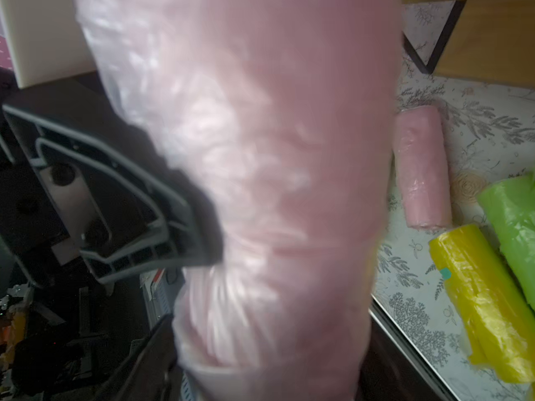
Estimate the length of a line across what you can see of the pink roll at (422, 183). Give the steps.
True size ≈ 14.3 cm
Endpoints: (414, 108), (428, 229)
Size in the image = √((428 − 414)² + (229 − 108)²) = 122 px
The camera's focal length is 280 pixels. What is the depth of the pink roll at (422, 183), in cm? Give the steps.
Depth = focal length × true size ÷ size in the image = 280 × 14.3 ÷ 122 = 32.8 cm
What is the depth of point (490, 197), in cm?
28.5
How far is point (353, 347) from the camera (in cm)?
6.9
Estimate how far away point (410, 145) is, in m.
0.351
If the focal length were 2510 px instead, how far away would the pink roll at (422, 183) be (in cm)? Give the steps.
Depth = focal length × true size ÷ size in the image = 2510 × 14.3 ÷ 122 = 294.2 cm
